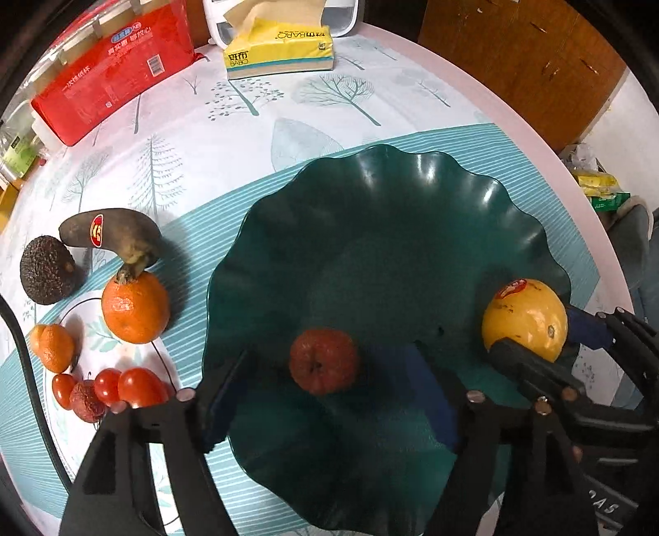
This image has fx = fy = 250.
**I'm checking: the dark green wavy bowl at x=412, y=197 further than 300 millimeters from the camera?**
no

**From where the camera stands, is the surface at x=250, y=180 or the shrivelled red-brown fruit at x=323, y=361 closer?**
That's the shrivelled red-brown fruit at x=323, y=361.

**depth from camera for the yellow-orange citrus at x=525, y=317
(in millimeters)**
It's roughly 89 millimeters from the lens.

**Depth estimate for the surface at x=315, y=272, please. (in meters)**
Its depth is about 0.143 meters.

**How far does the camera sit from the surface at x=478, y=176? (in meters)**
It's 0.151 meters away.

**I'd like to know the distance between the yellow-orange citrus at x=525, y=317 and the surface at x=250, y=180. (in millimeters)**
About 194 millimeters, straight-line.

